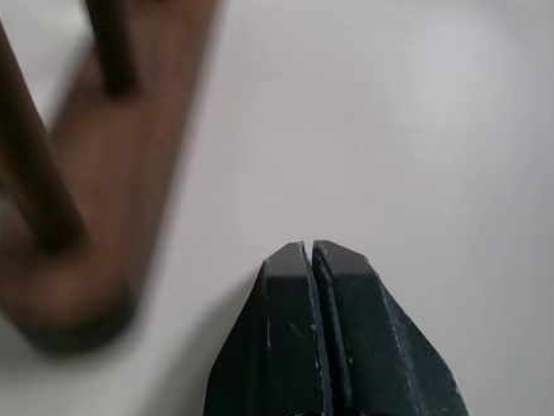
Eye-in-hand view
viewer distance to the rack at pixel x=70, y=252: 9 cm
3D distance between the rack at pixel x=70, y=252 and pixel x=204, y=147: 4 cm
viewer distance to pixel x=231, y=258: 10 cm
larger camera distance pixel x=204, y=147 or pixel x=92, y=391: Pixel x=204, y=147
pixel x=32, y=149 distance from viewpoint: 7 cm
d(pixel x=41, y=355, pixel x=92, y=391): 1 cm
estimated depth of pixel x=110, y=334: 9 cm
true distance pixel x=231, y=258 to pixel x=110, y=334: 3 cm
